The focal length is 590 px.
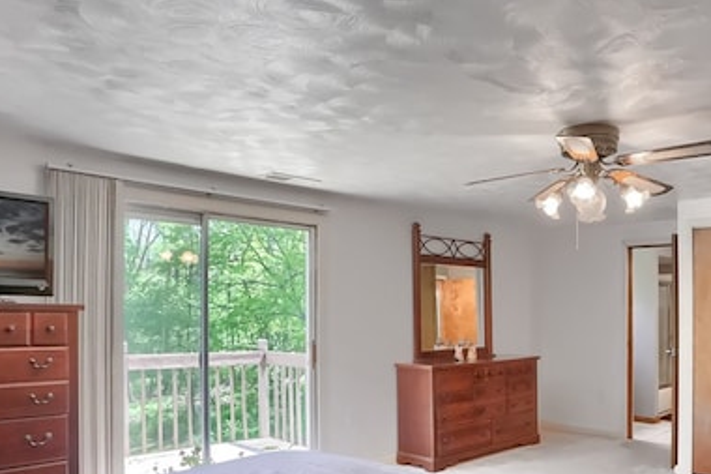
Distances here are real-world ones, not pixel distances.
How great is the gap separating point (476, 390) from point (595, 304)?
2042 mm

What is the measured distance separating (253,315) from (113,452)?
4.69 feet

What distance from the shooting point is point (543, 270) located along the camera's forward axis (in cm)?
699

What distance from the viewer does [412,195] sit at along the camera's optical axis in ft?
16.5

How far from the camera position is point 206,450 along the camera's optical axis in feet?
14.1

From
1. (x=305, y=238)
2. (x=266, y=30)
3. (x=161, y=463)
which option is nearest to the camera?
(x=266, y=30)

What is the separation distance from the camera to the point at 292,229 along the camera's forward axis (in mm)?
4996

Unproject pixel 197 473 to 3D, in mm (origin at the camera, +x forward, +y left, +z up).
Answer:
(2381, 622, -943)

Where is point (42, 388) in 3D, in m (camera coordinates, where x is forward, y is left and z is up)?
(2.94, 1.45, -0.72)

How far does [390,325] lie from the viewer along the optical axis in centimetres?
546

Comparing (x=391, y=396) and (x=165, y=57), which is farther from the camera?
(x=391, y=396)

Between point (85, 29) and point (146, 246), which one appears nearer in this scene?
point (85, 29)

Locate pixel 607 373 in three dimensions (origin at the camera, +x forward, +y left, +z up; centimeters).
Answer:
(623, -280, -152)

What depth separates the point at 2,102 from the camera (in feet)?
9.61

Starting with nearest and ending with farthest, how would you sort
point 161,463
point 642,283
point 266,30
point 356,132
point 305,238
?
point 266,30
point 356,132
point 161,463
point 305,238
point 642,283

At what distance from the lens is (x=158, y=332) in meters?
4.22

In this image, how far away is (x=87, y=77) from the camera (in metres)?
2.61

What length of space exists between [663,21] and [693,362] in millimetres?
3871

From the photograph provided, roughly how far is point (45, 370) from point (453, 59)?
7.69 ft

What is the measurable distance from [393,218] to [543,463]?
2632mm

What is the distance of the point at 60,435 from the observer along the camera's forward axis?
116 inches

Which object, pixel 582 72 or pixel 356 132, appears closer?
pixel 582 72

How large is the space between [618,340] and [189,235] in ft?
14.9
